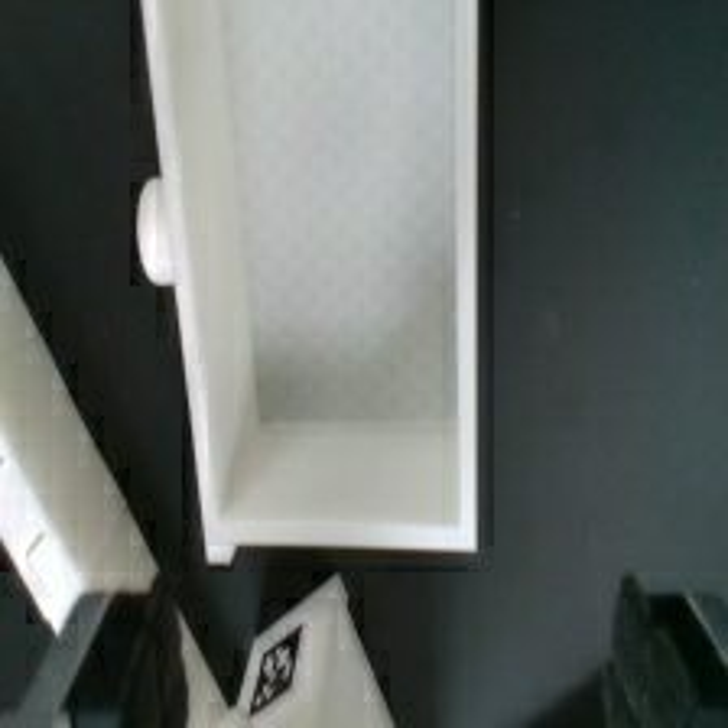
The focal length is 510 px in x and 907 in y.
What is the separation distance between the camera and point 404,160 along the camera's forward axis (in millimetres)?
171

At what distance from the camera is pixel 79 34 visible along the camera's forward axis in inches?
7.00

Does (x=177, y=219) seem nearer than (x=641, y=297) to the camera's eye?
Yes

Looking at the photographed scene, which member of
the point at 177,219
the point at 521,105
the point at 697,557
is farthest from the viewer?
the point at 697,557

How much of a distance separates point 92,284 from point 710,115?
215 mm

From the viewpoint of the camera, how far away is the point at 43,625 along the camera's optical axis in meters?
0.23

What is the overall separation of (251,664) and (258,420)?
59 mm

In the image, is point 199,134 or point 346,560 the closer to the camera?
point 199,134

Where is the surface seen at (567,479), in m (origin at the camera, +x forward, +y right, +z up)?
(0.188, 0.072, -0.025)

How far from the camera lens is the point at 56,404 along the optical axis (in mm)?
200

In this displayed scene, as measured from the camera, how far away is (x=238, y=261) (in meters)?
0.18

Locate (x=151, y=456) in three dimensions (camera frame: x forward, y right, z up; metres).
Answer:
(0.209, -0.089, -0.022)

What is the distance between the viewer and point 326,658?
0.19 metres

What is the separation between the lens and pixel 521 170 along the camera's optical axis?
168 mm

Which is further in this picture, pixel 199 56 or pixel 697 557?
pixel 697 557

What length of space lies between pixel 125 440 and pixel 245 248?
7.3 cm

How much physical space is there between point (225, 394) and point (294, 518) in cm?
3.3

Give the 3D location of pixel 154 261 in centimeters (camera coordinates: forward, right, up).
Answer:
(15.6, -6.5, 1.7)

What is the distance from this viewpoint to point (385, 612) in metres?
0.21

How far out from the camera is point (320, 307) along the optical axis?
0.18 metres

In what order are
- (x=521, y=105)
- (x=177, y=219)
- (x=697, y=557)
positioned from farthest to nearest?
(x=697, y=557)
(x=521, y=105)
(x=177, y=219)

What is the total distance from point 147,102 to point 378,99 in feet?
0.27

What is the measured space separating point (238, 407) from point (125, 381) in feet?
0.19
